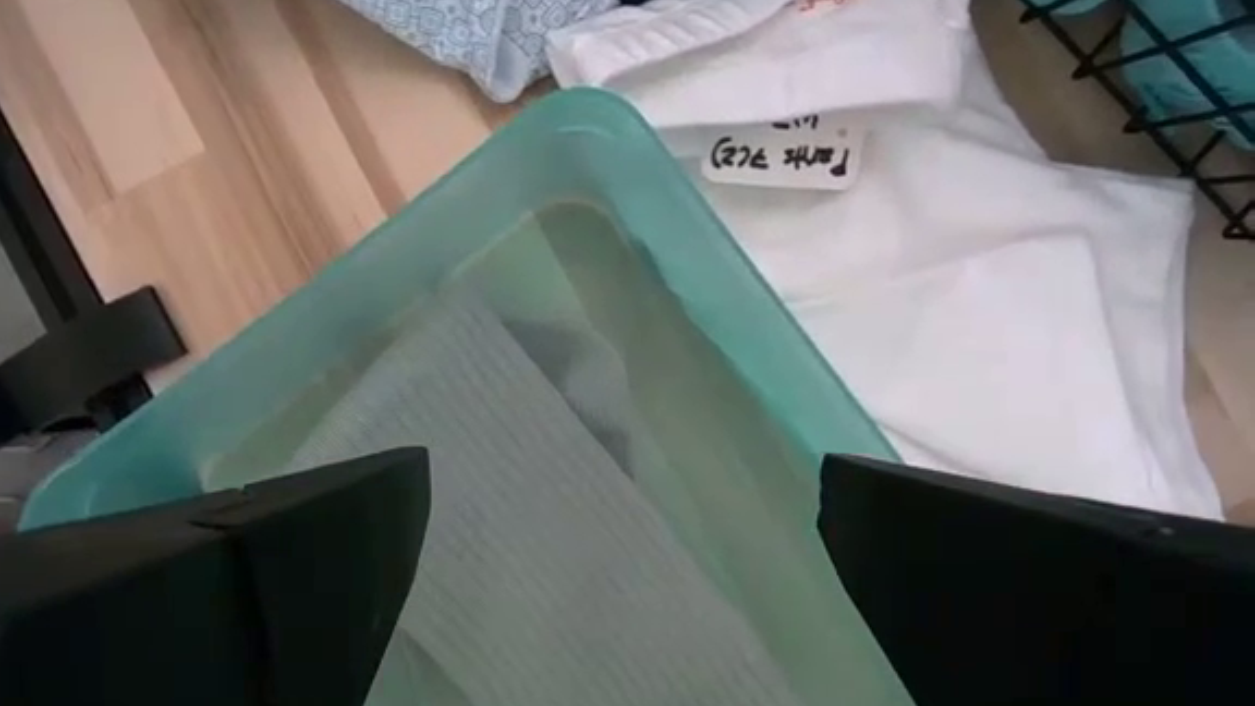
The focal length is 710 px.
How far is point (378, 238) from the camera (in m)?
0.173
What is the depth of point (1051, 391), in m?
0.221
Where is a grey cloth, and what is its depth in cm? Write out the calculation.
Position in the image: (593, 648)
Edge pixels: (440, 670), (650, 503)
Span in the image = √((650 − 440)² + (670 − 503)²) = 268 px
Physical span ≈ 8.7 cm
Distance from the camera = focal length × physical span / span in the image = 710 × 8.7 / 268 = 23.0 cm
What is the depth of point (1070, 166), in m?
0.227
